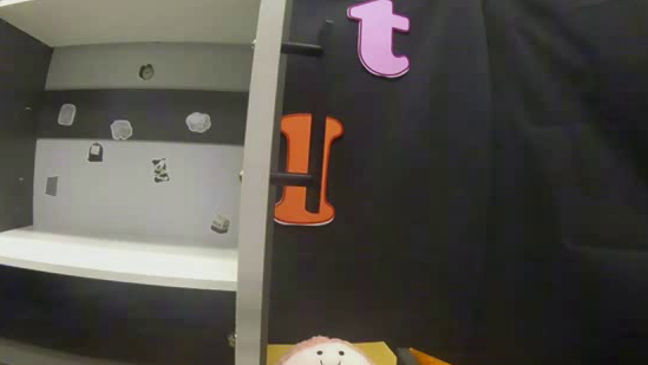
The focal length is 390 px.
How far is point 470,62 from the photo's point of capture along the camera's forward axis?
1.137 m

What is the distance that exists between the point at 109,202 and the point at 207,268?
37.5cm

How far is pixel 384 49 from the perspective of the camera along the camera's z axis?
1.048m

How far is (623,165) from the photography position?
767 millimetres

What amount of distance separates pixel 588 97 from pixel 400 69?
57.2 cm

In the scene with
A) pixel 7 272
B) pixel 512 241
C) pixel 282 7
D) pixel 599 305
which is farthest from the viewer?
pixel 512 241

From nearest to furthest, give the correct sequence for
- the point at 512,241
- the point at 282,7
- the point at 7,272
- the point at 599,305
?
the point at 282,7 → the point at 7,272 → the point at 599,305 → the point at 512,241

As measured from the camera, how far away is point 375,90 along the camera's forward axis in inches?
40.92

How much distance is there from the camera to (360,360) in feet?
2.168

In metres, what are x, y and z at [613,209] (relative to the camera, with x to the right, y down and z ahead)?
(0.763, 0.064, 0.784)

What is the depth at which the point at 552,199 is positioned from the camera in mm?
957

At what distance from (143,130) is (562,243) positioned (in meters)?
1.117

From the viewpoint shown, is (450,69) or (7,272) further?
(450,69)

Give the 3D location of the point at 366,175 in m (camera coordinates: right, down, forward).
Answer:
(0.116, -0.022, 1.027)

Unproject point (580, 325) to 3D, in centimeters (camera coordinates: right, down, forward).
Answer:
(71.0, 42.2, 79.4)

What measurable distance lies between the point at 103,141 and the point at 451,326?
1.148 metres

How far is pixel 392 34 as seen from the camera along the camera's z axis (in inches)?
41.80

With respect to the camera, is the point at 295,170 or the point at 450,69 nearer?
the point at 295,170

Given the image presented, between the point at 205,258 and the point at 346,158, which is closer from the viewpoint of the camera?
the point at 205,258

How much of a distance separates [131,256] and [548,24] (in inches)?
53.07

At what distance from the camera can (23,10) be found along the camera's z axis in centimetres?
43.7

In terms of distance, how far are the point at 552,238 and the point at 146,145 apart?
108.7 centimetres

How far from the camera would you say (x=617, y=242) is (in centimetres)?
75.4
